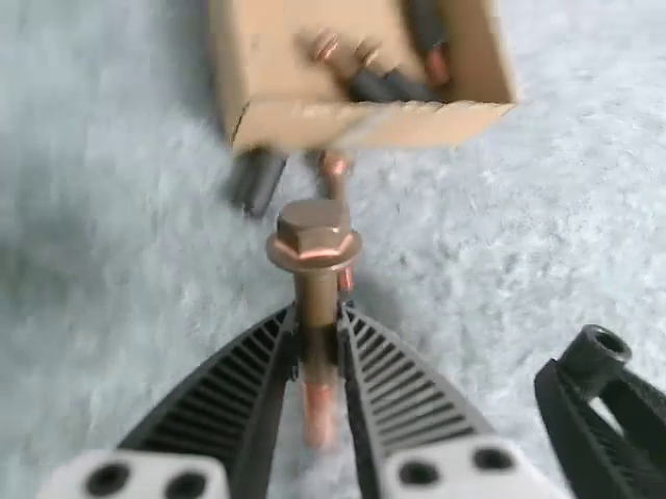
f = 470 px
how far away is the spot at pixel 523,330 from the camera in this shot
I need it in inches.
About 10.8 in

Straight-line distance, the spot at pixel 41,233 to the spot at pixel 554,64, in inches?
About 14.1 in

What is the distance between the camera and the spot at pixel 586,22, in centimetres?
About 38.8 cm

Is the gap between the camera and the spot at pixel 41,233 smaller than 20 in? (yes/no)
Yes

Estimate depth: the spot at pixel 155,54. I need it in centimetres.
About 25.4 cm

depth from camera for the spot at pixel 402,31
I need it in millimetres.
About 313 mm

